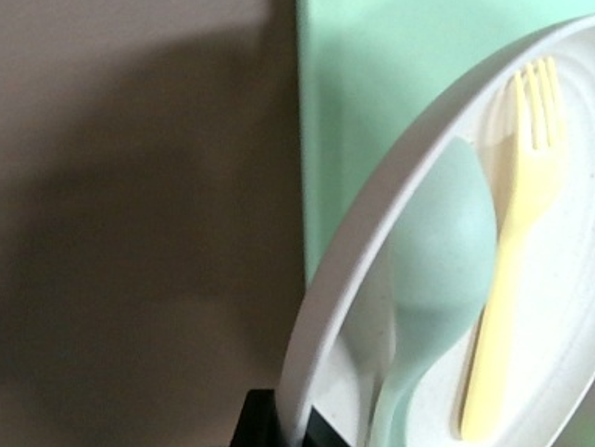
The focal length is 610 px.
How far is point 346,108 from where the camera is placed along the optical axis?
0.241 meters

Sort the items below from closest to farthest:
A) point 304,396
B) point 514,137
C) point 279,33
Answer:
point 304,396 < point 514,137 < point 279,33

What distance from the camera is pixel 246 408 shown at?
15.1cm

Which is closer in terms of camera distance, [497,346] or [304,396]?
[304,396]

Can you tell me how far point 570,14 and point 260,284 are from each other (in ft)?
0.683

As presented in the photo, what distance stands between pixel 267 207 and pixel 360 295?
0.077 m

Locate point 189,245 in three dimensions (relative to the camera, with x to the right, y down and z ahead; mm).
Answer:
(-40, 8, 226)

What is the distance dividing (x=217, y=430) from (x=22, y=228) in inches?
5.04

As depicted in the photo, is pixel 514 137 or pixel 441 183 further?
pixel 514 137

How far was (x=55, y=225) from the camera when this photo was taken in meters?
0.195

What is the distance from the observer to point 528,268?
226mm

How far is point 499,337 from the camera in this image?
0.225 metres

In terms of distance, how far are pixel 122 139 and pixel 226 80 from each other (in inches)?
1.63

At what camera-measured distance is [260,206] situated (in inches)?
9.38

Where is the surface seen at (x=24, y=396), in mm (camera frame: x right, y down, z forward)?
(-94, 59, 210)

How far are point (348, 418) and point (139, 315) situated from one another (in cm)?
8.6

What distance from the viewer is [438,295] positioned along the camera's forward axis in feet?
0.564

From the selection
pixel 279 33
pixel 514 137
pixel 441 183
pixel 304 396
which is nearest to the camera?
pixel 304 396

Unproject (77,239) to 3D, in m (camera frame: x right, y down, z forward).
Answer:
(-0.072, 0.005, 0.201)

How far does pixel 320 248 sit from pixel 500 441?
0.112 meters

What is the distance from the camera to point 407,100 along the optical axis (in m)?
0.256

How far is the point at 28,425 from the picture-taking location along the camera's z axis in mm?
215

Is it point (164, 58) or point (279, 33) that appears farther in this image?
point (279, 33)
